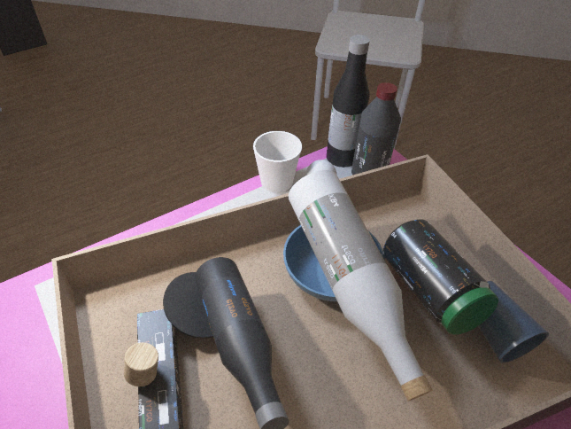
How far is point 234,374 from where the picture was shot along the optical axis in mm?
498

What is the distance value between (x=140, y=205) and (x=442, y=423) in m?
1.66

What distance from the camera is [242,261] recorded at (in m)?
0.71

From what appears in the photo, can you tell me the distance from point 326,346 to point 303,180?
224mm

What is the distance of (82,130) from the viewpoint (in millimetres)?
2319

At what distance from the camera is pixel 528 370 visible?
1.978 ft

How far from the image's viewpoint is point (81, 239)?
1.83m

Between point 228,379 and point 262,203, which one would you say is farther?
point 262,203

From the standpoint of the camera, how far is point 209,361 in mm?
596

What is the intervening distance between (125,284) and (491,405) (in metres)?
0.52

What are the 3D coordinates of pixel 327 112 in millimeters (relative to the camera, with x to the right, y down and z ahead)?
(222, -539, 2472)

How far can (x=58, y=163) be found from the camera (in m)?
2.15

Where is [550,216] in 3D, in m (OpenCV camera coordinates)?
(1.106, 0.010, 1.990)

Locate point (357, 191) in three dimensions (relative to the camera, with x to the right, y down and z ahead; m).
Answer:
(0.117, -0.037, 0.769)

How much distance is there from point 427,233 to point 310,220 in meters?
0.16

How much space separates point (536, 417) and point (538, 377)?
9.0 cm

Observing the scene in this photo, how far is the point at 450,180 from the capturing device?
740mm

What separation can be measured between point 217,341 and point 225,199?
33.0 centimetres

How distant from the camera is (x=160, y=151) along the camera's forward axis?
222.4cm
